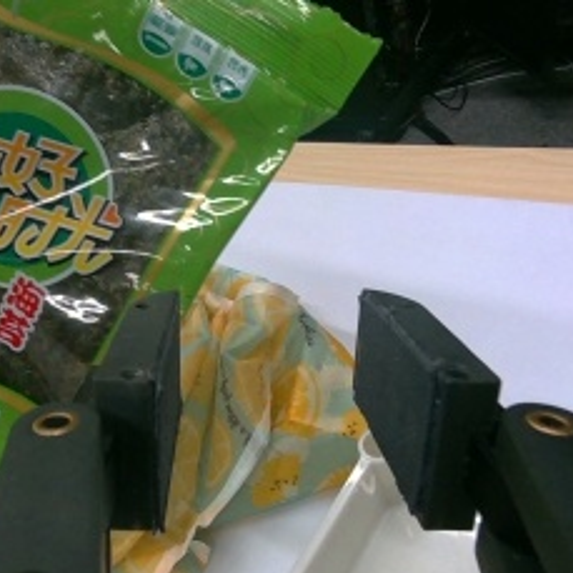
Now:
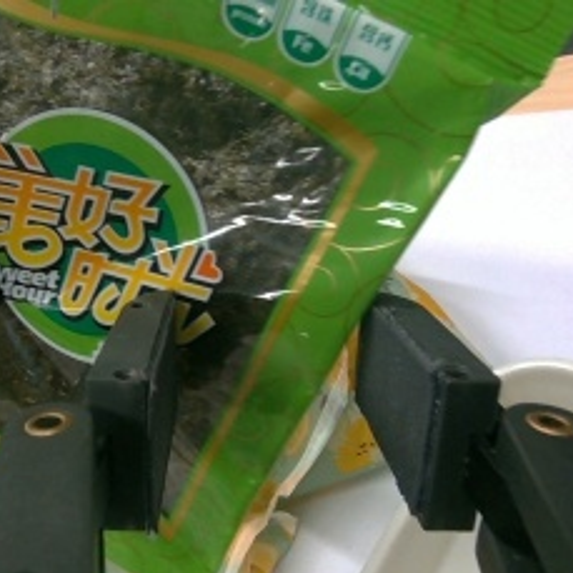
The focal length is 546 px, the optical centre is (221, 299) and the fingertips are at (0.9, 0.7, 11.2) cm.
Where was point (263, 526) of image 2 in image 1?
[182, 555]
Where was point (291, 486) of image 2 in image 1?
[212, 516]
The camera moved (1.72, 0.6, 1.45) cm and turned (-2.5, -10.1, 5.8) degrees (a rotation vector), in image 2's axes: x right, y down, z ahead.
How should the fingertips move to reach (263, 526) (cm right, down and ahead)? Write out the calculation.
Match in image 1: (182, 555)
Lens distortion: small
Without the rotation = (182, 555) rotated by (2.5, 10.1, -5.8) degrees = (303, 526)
Parallax in x = 303 - 263 = 40 px
Pixels from centre = 303 - 221 = 82 px
Depth = (focal length * move right - pixels from centre * move ahead) / parallax = (546 * 1.72 - 82 * 1.45) / 40 = (939.12 - 118.9) / 40 = 820.22 / 40 = 20.5 cm
Right of the camera = (x - centre x) * depth / focal length = (263 - 221) * 20.5 / 546 = 1.6 cm
Down from the camera = (y - centre y) * depth / focal length = (526 - 299) * 20.5 / 546 = 8.5 cm
From the fingertips = (right, down, depth) - fingertips = (1.6, 8.5, 20.5) - (0.9, 0.7, 11.2) = (0.7, 7.8, 9.3) cm
Would the fingertips close on that exact spot? no
